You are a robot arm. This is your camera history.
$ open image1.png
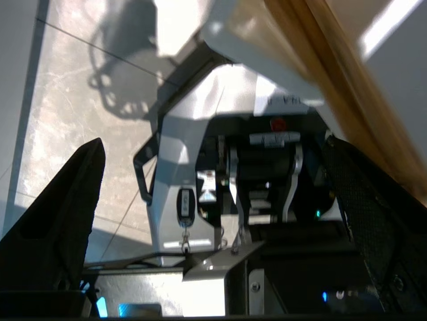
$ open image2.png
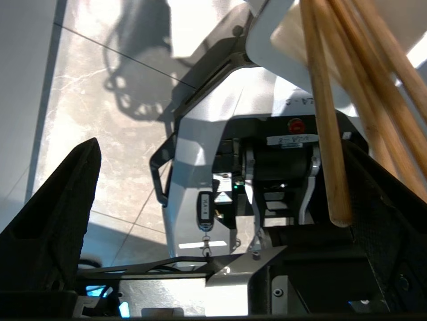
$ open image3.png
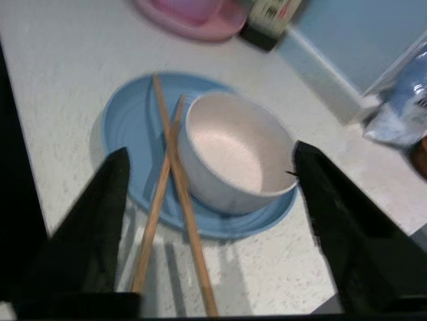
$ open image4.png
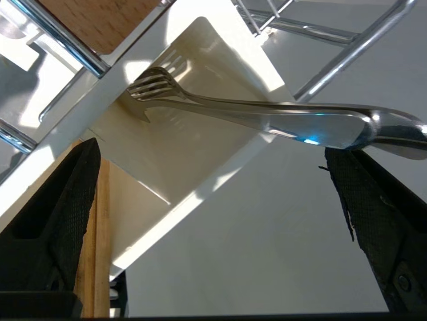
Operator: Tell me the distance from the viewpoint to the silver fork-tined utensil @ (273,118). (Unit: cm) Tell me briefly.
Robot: Maybe 13.5 cm.
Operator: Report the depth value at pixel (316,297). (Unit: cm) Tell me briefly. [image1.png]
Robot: It's about 31.0 cm away.
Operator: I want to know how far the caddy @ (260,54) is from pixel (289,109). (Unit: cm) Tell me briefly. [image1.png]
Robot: They're about 40.0 cm apart.
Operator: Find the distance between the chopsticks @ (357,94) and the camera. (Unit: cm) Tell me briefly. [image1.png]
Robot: It's 12.7 cm away.
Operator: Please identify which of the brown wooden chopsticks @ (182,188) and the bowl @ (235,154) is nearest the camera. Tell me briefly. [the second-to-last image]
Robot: Closer: the brown wooden chopsticks
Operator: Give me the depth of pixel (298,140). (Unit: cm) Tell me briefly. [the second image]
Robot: 56.8 cm.
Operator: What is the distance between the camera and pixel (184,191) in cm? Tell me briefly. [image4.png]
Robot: I'd say 15.2 cm.
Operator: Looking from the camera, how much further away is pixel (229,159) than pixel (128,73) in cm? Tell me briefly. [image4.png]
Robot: Something like 3.7 cm.
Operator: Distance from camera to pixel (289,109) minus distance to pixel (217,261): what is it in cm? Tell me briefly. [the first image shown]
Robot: About 17.5 cm.
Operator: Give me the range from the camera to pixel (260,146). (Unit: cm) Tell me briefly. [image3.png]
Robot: The depth is 31.3 cm.
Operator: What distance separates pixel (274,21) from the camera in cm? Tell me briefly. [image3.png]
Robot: It's about 49.7 cm away.
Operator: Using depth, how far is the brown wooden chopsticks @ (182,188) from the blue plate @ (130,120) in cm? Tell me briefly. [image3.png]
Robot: It's about 9.7 cm.
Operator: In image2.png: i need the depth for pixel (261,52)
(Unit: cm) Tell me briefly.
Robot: Maybe 13.3 cm.
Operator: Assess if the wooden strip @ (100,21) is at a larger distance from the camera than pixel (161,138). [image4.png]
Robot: no
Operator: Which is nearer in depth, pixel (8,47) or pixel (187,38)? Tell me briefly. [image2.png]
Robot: Closer: pixel (8,47)
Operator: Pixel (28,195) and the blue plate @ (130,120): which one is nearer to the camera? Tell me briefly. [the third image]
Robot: Pretty sure it's pixel (28,195).
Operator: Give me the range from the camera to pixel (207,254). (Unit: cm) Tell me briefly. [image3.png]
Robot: The depth is 24.0 cm.
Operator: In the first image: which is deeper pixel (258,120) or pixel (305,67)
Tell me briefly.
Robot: Looks like pixel (258,120).
